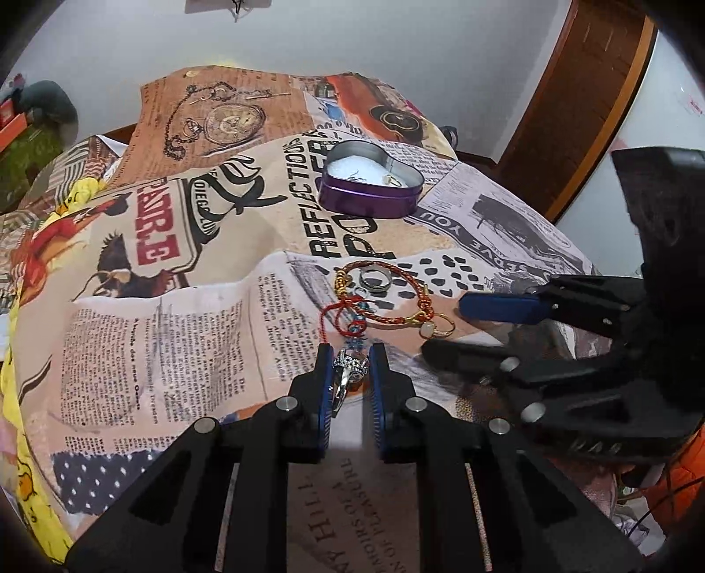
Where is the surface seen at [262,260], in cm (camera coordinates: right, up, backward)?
(-5.8, 1.5, -16.7)

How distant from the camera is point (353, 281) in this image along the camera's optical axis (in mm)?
177

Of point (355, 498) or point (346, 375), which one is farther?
point (346, 375)

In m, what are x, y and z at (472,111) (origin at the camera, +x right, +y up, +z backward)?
(0.836, 1.215, -1.492)

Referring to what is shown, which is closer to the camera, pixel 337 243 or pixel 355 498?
pixel 355 498

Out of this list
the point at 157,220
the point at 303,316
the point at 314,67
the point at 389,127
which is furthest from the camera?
the point at 314,67

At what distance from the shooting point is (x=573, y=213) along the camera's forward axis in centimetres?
88.2

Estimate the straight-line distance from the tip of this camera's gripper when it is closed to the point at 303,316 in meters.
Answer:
0.035

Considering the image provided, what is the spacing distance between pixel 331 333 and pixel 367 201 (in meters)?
0.128

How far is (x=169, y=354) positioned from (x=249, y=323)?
0.055 metres

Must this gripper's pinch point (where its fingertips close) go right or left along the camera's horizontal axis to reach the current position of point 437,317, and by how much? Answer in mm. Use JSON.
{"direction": "right", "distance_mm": 53}

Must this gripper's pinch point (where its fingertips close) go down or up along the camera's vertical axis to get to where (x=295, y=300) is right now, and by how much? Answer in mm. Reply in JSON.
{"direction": "up", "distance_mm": 25}

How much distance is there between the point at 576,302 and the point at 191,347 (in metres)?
0.221

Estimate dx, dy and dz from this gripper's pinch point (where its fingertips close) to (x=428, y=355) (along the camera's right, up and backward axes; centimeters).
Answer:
(3.8, -0.2, 0.0)

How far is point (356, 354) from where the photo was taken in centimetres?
13.7

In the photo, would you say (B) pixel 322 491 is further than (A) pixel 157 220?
No

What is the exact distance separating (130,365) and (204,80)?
1.981ft

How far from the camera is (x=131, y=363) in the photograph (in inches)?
4.44

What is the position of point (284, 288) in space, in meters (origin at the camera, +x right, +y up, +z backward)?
(-0.039, -0.003, -0.151)

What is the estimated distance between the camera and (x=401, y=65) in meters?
1.132

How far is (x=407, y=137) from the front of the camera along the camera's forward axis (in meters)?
0.600

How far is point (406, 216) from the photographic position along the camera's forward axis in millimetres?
252

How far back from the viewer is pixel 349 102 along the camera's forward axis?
61.0 cm

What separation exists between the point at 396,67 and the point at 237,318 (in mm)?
1605

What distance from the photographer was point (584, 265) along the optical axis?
0.830ft

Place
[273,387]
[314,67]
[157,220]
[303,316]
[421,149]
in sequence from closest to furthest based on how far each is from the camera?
[273,387], [303,316], [157,220], [421,149], [314,67]

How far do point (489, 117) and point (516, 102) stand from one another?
0.959ft
